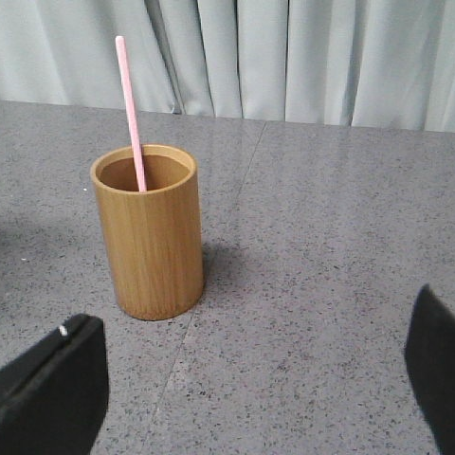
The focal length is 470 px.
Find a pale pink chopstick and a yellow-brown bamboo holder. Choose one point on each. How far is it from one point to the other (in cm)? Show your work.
Pale pink chopstick: at (121, 54), depth ≈ 35.1 cm
Yellow-brown bamboo holder: at (151, 227), depth ≈ 34.8 cm
Offset in the image plane ≈ 13.1 cm
Depth offset = 35.1 − 34.8 = 0.3 cm
Straight-line distance = √(offset in the image plane² + depth offset²) = √(13.1² + 0.3²) = 13.1 cm
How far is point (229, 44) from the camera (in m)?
0.726
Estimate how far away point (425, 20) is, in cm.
66.3
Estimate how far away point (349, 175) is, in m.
0.620
